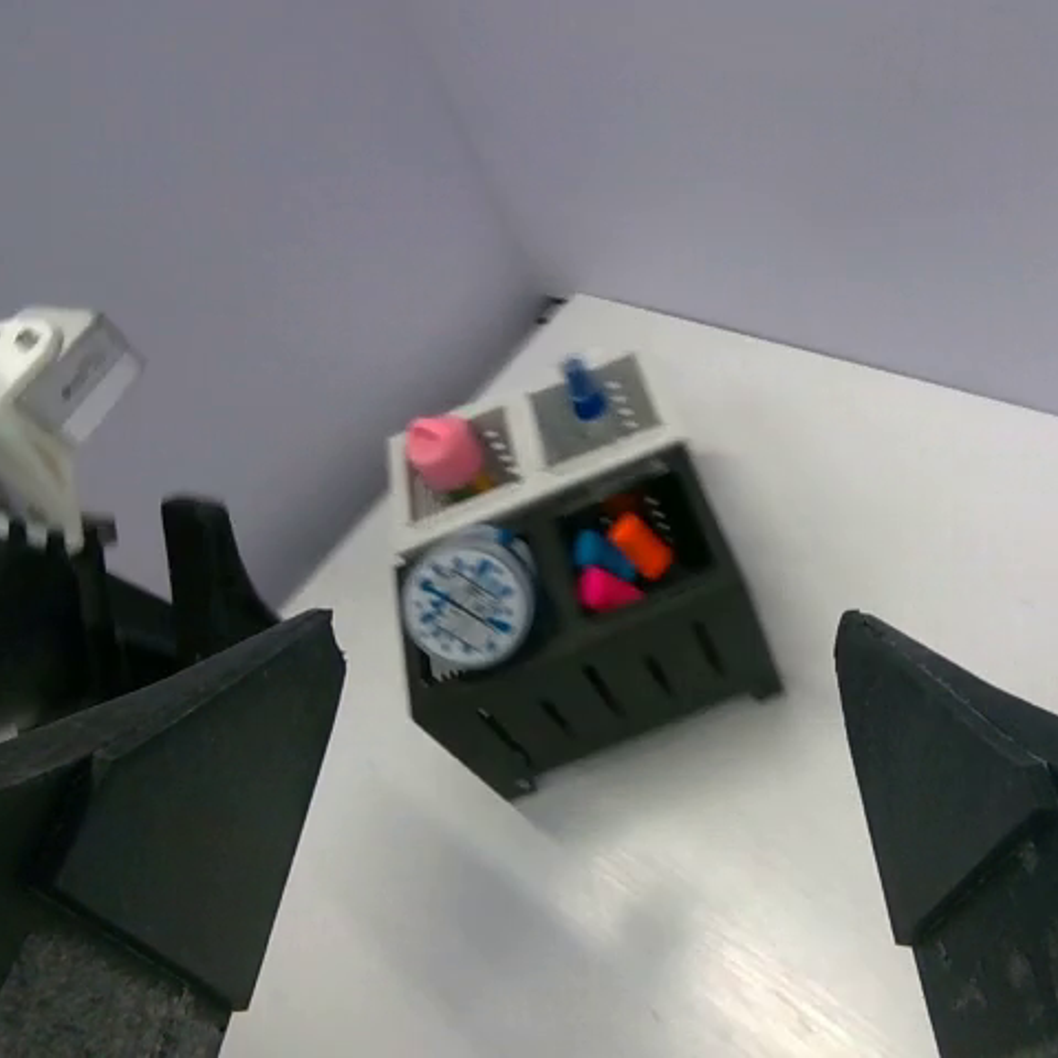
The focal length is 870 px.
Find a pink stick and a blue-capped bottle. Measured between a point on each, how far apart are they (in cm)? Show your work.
Pink stick: at (441, 448), depth: about 53.2 cm
Blue-capped bottle: at (589, 391), depth: about 54.6 cm
Gap in the image plane: about 9.8 cm
Depth gap = 54.6 - 53.2 = 1.4 cm
Total distance = sqrt(gap in the image plane^2 + depth gap^2) = sqrt(9.8^2 + 1.4^2) = 9.9 cm
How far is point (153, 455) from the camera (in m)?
0.633
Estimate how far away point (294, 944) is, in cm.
53.2
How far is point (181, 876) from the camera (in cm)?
9.7
